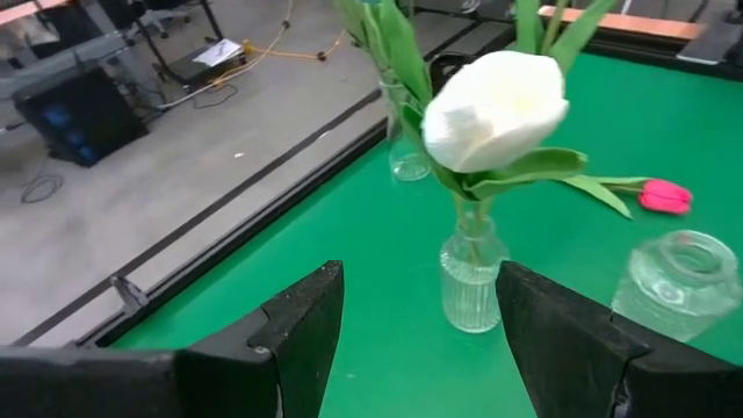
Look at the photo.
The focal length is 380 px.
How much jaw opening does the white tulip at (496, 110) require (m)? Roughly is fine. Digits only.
0.04
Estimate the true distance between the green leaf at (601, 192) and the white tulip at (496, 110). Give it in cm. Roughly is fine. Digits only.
43
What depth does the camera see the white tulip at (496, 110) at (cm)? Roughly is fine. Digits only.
9
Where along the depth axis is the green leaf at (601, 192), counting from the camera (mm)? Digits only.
447
